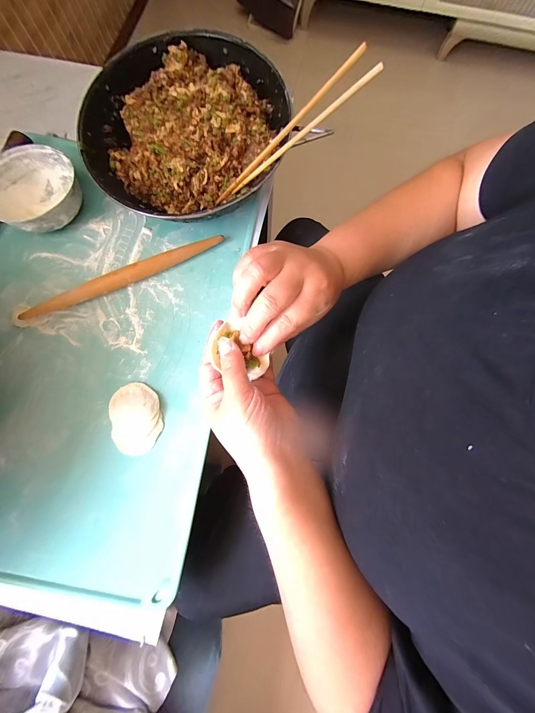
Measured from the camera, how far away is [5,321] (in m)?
0.404

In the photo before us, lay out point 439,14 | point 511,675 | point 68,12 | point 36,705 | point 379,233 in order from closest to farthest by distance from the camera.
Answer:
point 511,675 → point 379,233 → point 36,705 → point 68,12 → point 439,14

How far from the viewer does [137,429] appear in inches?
14.19

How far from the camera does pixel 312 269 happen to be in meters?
0.196

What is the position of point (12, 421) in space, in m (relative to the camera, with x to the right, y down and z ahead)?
(-0.362, 0.093, 0.367)

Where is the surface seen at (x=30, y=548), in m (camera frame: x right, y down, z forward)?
(-0.305, 0.248, 0.333)

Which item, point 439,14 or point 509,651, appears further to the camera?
point 439,14

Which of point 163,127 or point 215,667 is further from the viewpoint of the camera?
point 215,667

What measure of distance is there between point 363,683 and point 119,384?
0.399 meters

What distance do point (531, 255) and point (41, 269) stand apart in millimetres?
600

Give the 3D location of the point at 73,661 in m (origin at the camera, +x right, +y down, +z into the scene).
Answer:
(-0.278, 0.438, 0.371)

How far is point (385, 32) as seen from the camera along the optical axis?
1381 mm

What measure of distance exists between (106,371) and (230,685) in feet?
4.046

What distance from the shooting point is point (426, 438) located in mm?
153

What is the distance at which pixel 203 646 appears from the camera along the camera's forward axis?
474 millimetres

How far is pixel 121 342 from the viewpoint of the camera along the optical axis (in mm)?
400

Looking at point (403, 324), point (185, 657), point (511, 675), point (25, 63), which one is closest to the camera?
point (511, 675)

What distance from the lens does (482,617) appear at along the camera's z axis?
11.8 centimetres

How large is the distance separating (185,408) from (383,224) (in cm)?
33.9

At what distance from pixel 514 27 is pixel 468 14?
23.3 centimetres

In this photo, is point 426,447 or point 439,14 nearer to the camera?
point 426,447

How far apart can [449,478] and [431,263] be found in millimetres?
148

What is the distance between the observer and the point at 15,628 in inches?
14.82
